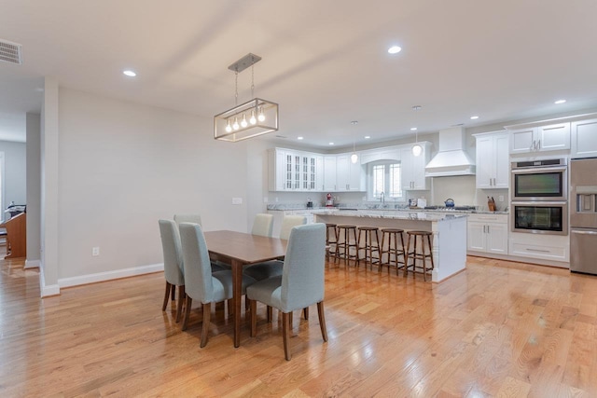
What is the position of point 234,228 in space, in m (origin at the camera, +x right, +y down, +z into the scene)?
(-1.22, 0.57, 5.71)

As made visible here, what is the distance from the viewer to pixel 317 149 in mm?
8727

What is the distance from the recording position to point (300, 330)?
2719 mm

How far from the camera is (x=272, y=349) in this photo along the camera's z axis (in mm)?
2391

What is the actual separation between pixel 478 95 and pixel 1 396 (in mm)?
5636

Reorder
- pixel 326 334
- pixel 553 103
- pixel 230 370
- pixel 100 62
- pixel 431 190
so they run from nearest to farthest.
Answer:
pixel 230 370, pixel 326 334, pixel 100 62, pixel 553 103, pixel 431 190

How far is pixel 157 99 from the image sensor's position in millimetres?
4355

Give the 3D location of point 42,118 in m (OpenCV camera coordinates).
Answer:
(-3.51, -1.10, 4.09)

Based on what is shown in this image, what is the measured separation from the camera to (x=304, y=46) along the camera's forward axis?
2832 mm

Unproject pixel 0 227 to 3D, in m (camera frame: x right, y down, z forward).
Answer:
(-6.70, 0.65, 6.71)

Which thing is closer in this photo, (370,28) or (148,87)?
(370,28)

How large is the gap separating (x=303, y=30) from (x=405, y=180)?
16.9 feet

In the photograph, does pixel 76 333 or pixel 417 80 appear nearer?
pixel 76 333

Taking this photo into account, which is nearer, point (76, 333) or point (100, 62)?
point (76, 333)

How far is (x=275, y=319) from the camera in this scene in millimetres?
2975

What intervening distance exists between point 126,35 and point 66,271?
317cm

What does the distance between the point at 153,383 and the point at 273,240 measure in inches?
67.3

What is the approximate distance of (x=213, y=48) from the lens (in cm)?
286

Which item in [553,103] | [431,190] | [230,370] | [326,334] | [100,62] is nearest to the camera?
[230,370]

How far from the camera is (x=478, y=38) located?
8.87 ft

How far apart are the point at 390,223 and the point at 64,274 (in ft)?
15.5

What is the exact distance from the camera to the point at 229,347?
2420 mm

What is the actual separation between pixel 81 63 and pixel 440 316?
180 inches
